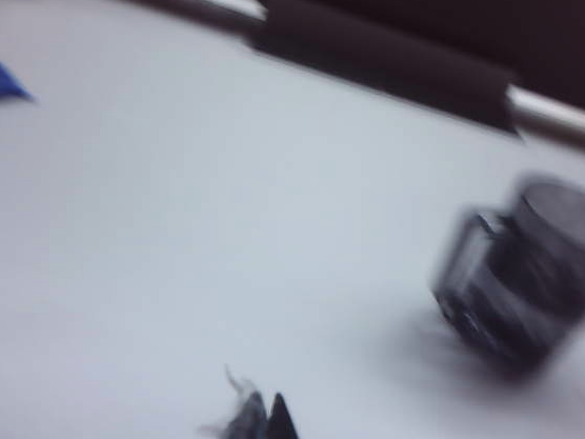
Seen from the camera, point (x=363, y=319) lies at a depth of 29.8 cm.
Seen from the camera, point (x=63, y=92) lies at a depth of 41.2 cm.
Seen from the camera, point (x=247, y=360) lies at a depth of 25.3 cm.
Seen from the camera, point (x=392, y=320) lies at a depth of 30.5 cm.
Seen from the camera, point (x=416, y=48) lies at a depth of 66.1 cm.
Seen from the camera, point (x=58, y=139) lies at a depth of 36.0 cm.
